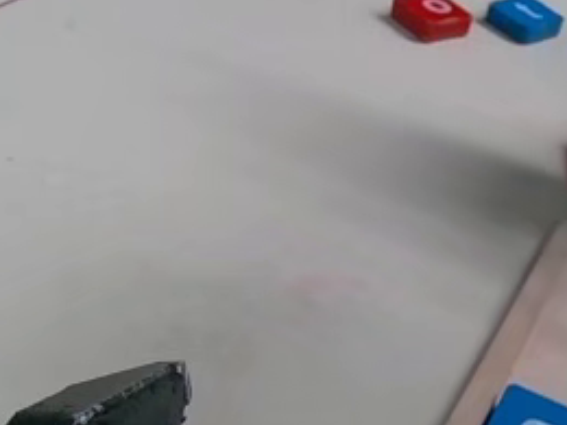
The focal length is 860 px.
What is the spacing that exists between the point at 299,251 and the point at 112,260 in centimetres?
6.1

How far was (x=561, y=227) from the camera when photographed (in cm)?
32.3

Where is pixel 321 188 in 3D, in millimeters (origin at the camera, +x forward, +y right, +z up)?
(329, 15, 9)

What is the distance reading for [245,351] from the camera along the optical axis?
25.6 centimetres

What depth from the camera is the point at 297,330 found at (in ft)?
0.873

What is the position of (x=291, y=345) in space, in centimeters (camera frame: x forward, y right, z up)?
(26.1, 0.3, -4.0)

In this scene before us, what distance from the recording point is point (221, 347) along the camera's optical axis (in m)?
0.257

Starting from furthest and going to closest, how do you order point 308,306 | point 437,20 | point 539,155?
1. point 437,20
2. point 539,155
3. point 308,306

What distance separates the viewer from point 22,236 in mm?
287

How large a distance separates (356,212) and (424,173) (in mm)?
44

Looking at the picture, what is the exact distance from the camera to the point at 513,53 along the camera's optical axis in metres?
0.449

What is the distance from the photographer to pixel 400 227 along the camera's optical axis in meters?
0.315

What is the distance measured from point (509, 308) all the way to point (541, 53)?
0.707ft

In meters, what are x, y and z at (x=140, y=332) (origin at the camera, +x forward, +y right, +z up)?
(0.258, -0.041, -0.035)

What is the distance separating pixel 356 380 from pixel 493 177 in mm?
135

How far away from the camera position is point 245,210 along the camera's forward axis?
1.023 feet

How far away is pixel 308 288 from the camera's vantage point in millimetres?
282

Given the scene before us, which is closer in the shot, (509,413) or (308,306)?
(509,413)

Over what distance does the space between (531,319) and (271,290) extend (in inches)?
3.36

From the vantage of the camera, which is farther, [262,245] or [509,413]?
[262,245]

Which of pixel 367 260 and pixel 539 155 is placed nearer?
pixel 367 260

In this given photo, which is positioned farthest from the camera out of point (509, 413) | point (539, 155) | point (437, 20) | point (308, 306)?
point (437, 20)

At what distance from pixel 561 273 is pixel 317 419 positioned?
11.5cm
